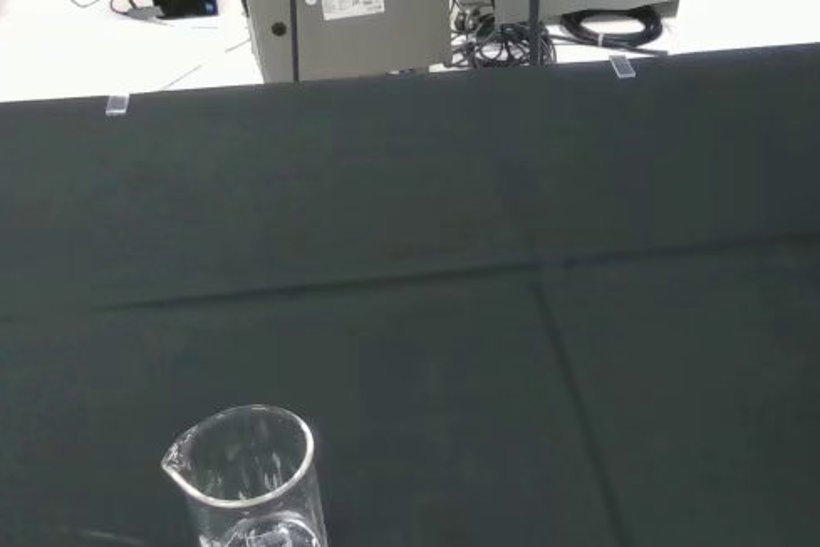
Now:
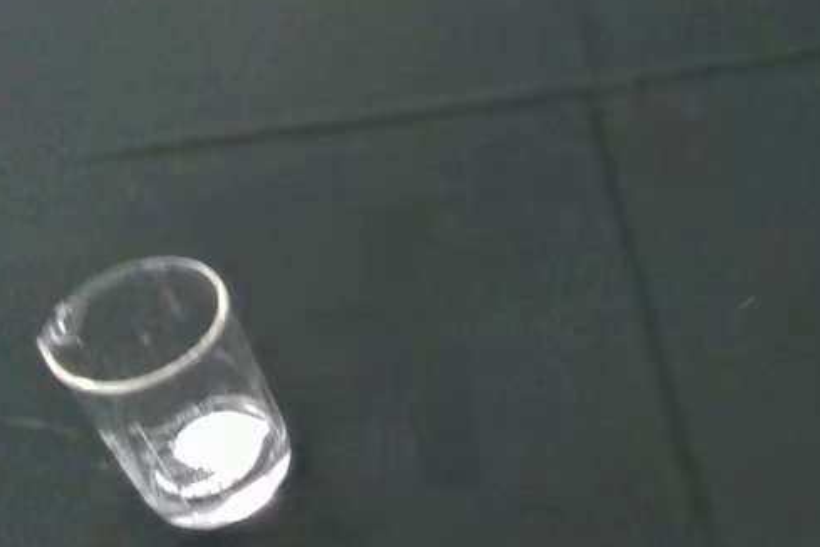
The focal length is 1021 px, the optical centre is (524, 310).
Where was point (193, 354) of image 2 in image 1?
[290, 480]
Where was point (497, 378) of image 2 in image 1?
[482, 496]
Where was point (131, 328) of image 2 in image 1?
[223, 458]
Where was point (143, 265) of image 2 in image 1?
[238, 411]
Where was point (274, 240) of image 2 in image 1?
[287, 382]
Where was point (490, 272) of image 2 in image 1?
[467, 412]
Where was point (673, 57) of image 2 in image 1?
[592, 242]
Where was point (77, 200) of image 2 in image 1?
[108, 343]
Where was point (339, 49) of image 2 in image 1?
[319, 219]
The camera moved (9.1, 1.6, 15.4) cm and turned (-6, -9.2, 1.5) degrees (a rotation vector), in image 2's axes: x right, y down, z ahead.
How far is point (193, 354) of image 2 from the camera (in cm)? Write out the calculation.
In image 1: (290, 480)
Lens distortion: small
With the camera's turn undone = (290, 480) rotated by (6, 9.2, -1.5) degrees = (463, 373)
Disparity in x = 463 - 193 = 270 px
Pixels from centre = 463 - 524 = -61 px
Depth = (focal length * move right - pixels from centre * move ahead) / disparity = (1021 * 9.1 - (-61) * 15.4) / 270 = (9291.1 - (-939.4)) / 270 = 10230.5 / 270 = 37.9 cm
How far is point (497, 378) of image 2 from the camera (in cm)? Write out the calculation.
In image 1: (482, 496)
Lens distortion: small
With the camera's turn undone = (482, 496) rotated by (6, 9.2, -1.5) degrees = (650, 387)
Disparity in x = 650 - 497 = 153 px
Pixels from centre = 650 - 524 = 126 px
Depth = (focal length * move right - pixels from centre * move ahead) / disparity = (1021 * 9.1 - 126 * 15.4) / 153 = (9291.1 - 1940.4) / 153 = 7350.7 / 153 = 48.0 cm
